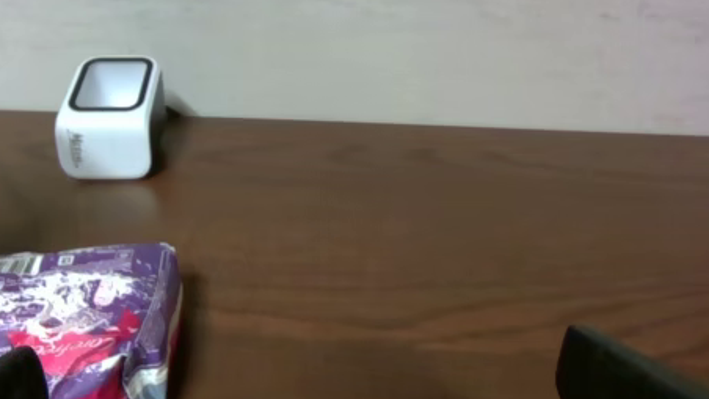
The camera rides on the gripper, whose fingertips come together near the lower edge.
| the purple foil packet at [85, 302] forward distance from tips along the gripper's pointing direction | 14cm. |
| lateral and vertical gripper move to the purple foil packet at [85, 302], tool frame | 10cm left; 8cm down. |
